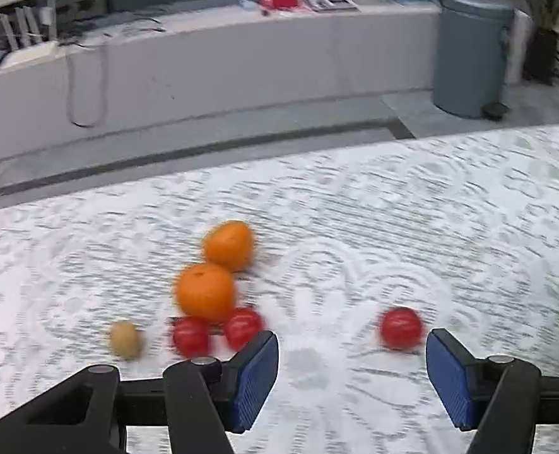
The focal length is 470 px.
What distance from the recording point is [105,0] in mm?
1493

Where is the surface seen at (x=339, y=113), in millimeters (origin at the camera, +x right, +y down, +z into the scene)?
(195, -377, 1527)

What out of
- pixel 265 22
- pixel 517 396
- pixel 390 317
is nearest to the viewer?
pixel 517 396

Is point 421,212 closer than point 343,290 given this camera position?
No

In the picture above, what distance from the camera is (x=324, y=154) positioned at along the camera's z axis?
52.2 cm

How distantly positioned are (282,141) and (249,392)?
1320 millimetres

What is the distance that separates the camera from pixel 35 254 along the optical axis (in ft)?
1.407

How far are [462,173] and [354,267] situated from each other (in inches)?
7.41

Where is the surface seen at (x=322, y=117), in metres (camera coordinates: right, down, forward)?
(0.137, -0.359, 1.511)

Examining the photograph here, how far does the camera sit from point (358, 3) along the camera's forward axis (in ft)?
4.979

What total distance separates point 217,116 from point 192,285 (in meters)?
1.311

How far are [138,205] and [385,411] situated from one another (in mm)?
320

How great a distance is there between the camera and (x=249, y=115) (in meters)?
1.555

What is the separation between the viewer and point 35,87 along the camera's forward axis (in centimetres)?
135.9

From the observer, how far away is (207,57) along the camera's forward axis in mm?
1437

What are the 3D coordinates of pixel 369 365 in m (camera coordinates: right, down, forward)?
(0.060, 0.095, 0.308)

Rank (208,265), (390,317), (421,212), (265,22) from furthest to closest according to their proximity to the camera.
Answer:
(265,22), (421,212), (208,265), (390,317)

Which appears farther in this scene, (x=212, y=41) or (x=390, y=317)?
(x=212, y=41)

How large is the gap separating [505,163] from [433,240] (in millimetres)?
174

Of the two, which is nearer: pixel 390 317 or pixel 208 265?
pixel 390 317

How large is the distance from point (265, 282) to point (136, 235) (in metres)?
0.143

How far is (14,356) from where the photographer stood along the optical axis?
0.332m

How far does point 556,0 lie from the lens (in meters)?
1.521
